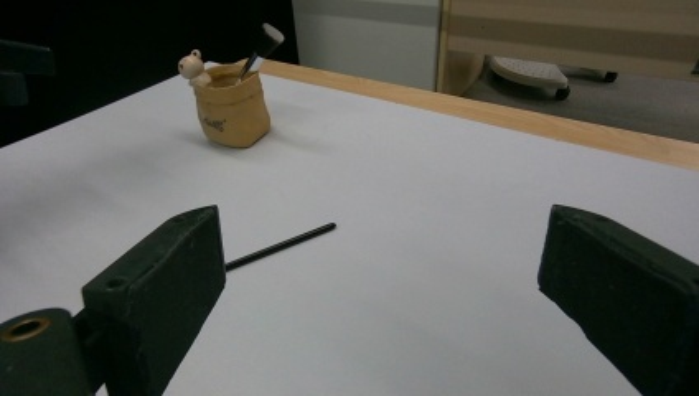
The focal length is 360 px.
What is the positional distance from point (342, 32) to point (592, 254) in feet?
5.730

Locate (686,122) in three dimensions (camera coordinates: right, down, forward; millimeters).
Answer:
(1420, -314, 1497)

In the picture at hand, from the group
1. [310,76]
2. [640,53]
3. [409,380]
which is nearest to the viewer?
[409,380]

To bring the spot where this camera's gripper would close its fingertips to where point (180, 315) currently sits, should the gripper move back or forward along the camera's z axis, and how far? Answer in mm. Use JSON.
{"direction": "back", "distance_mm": 40}

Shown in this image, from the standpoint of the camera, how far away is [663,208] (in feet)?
0.992

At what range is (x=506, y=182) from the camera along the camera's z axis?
0.344m

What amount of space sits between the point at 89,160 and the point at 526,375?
0.497 meters

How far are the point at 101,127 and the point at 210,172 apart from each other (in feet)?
0.765

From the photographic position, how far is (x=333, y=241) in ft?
0.987

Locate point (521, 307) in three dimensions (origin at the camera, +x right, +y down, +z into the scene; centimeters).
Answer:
(11.7, 7.5, 24.2)

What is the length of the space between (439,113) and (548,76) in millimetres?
1524

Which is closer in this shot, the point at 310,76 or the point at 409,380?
the point at 409,380

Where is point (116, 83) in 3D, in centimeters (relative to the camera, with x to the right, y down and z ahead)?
(-74.2, -36.5, 113.5)

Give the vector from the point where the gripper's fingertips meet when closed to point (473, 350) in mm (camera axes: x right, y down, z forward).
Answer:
(69, 89, 110)

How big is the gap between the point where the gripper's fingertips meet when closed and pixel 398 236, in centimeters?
19.2

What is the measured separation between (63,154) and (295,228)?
349 millimetres

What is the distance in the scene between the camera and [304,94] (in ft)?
1.739

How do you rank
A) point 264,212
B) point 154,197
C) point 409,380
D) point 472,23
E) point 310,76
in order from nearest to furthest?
point 409,380 < point 264,212 < point 154,197 < point 310,76 < point 472,23

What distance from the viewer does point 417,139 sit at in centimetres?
41.5

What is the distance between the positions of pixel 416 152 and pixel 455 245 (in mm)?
137

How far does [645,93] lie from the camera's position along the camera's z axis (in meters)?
1.716

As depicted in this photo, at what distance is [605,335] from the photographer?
0.076 m

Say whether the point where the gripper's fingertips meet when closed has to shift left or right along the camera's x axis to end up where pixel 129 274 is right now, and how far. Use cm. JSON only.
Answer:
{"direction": "left", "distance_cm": 4.7}

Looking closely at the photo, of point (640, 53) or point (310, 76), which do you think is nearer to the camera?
point (310, 76)

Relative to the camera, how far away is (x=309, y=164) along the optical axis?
0.392 metres

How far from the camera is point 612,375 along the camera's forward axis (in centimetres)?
20.5

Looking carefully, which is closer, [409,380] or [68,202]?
[409,380]
